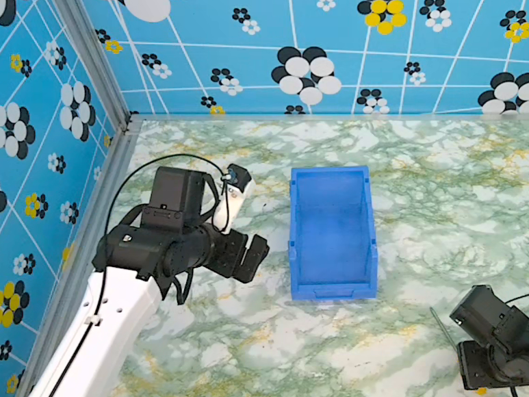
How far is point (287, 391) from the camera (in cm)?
83.4
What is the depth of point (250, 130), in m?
1.206
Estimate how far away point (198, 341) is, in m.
0.888
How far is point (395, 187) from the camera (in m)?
1.096
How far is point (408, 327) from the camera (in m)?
0.898
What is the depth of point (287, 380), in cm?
84.5
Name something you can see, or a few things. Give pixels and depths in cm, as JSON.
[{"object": "blue plastic bin", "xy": [331, 228], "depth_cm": 102.7}]
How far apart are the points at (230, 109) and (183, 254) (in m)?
0.734
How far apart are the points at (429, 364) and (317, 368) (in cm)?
19.2
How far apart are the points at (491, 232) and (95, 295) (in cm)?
77.3
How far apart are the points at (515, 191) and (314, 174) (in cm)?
44.5
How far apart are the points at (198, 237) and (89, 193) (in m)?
0.626
